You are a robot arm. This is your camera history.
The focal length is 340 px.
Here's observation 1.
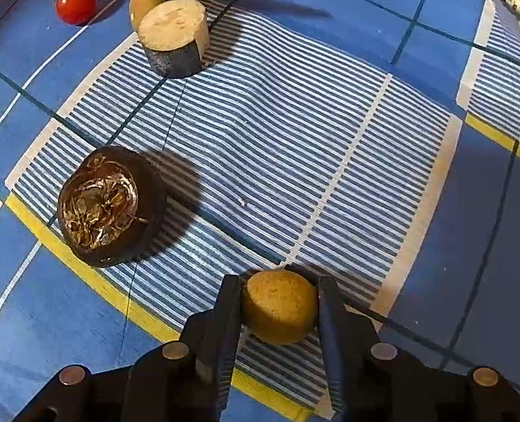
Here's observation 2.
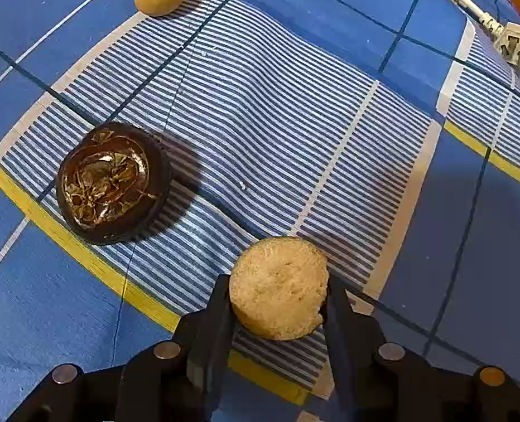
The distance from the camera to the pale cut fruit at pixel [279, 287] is 0.10 m.
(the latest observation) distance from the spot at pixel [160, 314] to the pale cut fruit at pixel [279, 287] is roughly 0.05 m
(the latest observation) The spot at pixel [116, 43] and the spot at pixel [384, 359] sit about 0.18 m from each other.
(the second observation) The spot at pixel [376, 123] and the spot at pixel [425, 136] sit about 0.03 m from each other.
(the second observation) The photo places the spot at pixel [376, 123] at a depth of 0.16 m.
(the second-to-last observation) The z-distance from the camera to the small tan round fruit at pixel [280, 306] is 0.11 m.
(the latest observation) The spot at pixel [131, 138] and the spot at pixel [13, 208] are 0.06 m apart.
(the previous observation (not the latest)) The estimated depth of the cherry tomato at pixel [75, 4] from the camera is 0.15 m.
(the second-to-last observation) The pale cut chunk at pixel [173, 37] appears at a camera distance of 0.14 m.
